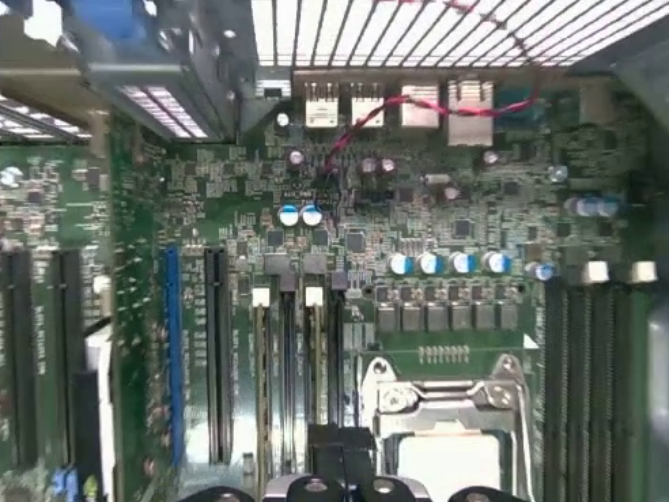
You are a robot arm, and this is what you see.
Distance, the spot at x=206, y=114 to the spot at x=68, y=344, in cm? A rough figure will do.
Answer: Around 12 cm
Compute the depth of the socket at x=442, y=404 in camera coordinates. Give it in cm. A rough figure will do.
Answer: Around 23 cm
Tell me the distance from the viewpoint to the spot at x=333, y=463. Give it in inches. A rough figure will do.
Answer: Around 5 in
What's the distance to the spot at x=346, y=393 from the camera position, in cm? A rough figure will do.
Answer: Around 23 cm
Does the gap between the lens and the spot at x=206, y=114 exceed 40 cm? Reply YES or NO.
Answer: NO
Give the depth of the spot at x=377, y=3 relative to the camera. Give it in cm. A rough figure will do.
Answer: Around 13 cm
